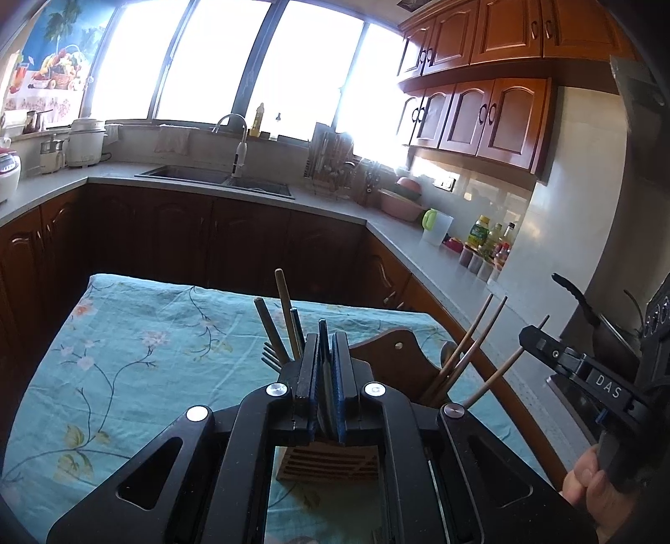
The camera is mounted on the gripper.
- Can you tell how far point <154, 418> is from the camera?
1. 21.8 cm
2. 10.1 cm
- 1. 21.8 cm
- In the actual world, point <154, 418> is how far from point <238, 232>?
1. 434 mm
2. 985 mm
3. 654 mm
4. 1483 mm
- 2. 985 mm
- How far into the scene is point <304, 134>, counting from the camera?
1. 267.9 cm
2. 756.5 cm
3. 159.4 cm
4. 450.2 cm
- 3. 159.4 cm
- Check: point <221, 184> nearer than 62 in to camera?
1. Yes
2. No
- 1. Yes
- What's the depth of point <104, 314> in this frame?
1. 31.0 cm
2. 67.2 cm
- 1. 31.0 cm
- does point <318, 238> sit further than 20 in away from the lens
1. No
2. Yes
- 2. Yes
